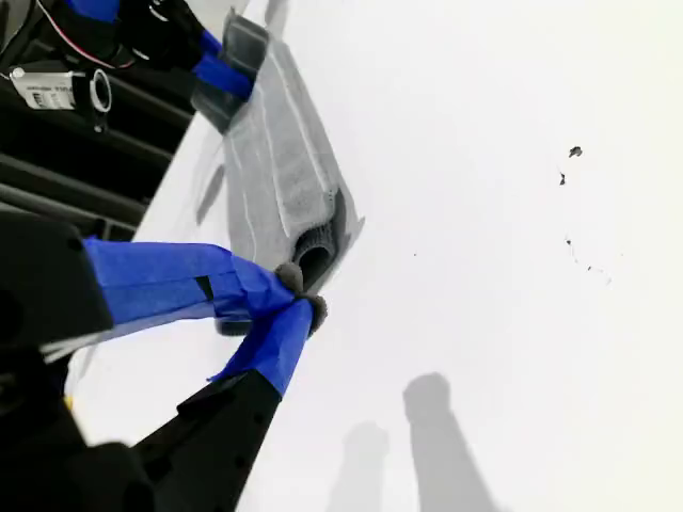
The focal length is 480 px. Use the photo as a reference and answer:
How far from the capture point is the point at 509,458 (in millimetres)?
130

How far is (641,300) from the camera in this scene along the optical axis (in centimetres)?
11.5

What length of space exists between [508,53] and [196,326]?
29.5cm

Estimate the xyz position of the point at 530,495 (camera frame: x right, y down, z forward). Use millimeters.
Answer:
(47, 61, 122)

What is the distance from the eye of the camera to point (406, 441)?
16.2 centimetres

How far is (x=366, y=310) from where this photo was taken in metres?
0.203

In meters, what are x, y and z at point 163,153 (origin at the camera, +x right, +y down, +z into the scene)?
(-0.721, -0.408, 1.929)

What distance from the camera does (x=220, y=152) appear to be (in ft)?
1.608

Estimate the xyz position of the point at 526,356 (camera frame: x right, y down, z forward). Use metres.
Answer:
(0.051, 0.028, 0.135)

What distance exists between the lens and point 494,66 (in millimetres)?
185

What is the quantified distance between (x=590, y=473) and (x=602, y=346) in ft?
0.098

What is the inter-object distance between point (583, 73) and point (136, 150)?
199.9 centimetres

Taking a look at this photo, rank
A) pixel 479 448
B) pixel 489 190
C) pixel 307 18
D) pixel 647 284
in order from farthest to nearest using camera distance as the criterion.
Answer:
pixel 307 18 > pixel 489 190 > pixel 479 448 > pixel 647 284

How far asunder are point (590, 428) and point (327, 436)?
4.37 inches

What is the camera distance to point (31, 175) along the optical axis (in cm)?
160.4

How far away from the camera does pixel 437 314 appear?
0.169 metres

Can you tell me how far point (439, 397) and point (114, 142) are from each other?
6.570 feet

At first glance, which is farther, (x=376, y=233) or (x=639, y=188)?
(x=376, y=233)

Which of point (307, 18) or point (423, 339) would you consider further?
point (307, 18)

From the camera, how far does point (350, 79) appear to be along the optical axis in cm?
28.8

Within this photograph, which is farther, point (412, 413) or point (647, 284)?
point (412, 413)

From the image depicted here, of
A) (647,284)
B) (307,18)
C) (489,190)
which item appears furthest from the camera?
(307,18)

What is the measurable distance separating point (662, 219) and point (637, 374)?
38mm
